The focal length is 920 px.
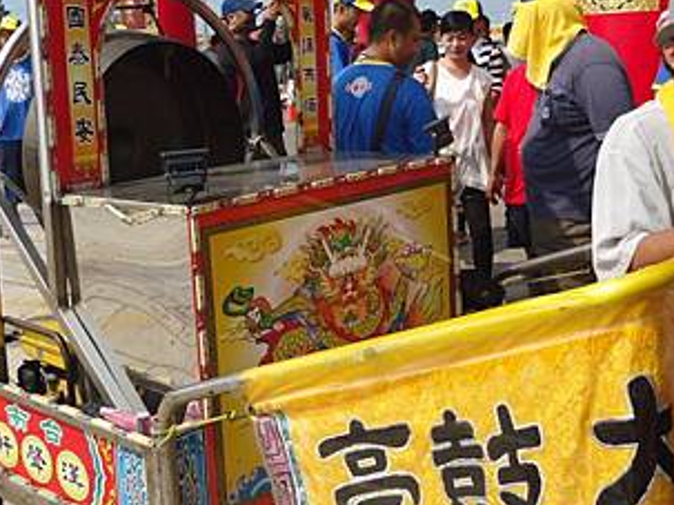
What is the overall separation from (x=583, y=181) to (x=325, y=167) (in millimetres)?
1101

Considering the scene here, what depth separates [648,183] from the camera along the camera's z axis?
6.65 ft

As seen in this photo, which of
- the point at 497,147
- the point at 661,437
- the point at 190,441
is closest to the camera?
the point at 661,437

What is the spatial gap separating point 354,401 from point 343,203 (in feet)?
4.12

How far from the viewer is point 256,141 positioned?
3928 mm

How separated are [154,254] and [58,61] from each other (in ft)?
2.24

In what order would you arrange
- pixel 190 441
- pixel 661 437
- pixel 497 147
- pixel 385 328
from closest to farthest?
pixel 661 437 < pixel 190 441 < pixel 385 328 < pixel 497 147

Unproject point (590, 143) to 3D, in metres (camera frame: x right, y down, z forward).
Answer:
(0.95, -0.42, 3.53)

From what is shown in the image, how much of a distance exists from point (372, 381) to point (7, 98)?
323cm

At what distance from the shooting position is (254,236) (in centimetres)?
259

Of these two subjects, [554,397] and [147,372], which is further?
[147,372]

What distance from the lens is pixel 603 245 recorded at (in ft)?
6.80

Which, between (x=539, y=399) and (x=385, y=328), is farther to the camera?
(x=385, y=328)

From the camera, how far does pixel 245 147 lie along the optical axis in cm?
385

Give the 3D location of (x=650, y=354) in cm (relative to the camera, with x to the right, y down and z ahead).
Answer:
(51, 16, 155)

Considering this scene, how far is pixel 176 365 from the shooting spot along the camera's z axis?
8.84 feet

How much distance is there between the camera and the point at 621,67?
11.3ft

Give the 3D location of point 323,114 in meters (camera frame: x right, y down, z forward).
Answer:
(-0.06, -0.57, 3.80)

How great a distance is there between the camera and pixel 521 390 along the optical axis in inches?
63.0

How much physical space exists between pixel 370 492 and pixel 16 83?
10.6 feet

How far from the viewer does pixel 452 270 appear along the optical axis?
3318 mm

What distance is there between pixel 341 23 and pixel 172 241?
5.45 metres

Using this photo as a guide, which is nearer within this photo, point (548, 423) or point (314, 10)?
point (548, 423)
